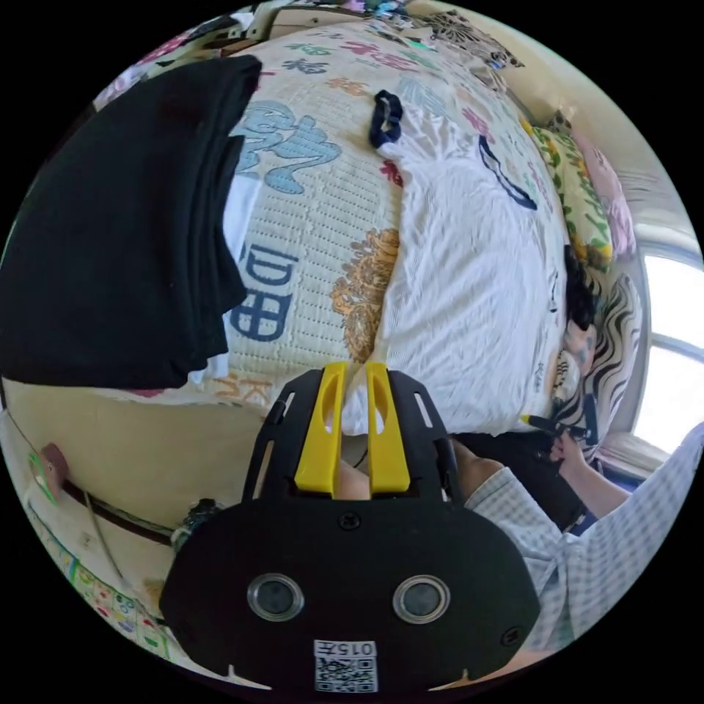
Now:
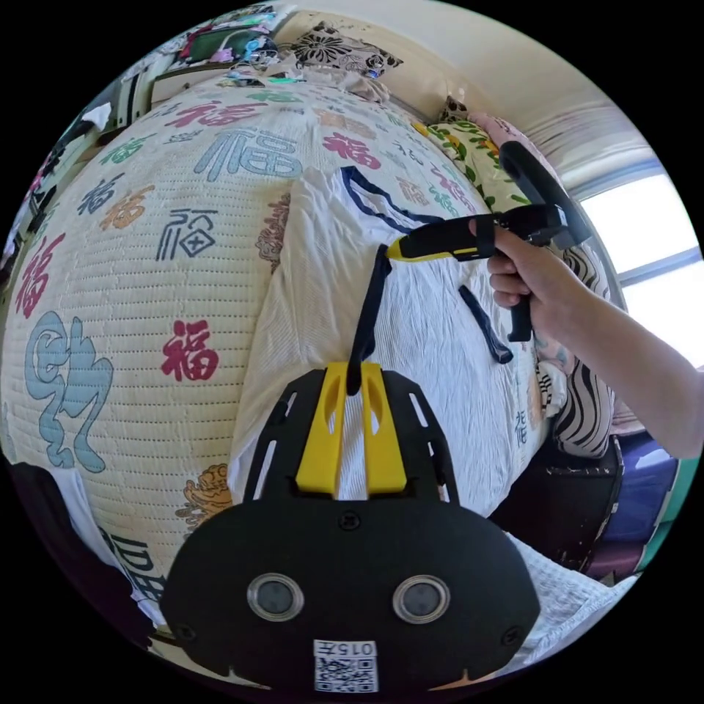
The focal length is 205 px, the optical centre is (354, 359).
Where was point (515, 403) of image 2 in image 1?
[541, 350]
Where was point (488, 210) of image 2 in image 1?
[563, 216]
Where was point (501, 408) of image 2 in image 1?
[533, 340]
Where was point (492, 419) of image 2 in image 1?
[526, 339]
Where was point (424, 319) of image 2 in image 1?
[506, 238]
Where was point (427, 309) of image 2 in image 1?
[508, 235]
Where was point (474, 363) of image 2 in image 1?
[525, 288]
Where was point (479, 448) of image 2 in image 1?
[515, 350]
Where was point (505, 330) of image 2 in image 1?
[548, 294]
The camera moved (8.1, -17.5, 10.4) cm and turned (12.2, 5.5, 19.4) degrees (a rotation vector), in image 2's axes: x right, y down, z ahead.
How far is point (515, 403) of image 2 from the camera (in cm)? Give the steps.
Match in image 1: (541, 350)
Lens distortion: too large to triangulate
Estimated depth ≈ 34.4 cm
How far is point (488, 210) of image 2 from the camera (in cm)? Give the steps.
Match in image 1: (563, 216)
Lens distortion: too large to triangulate
Estimated depth ≈ 64.4 cm
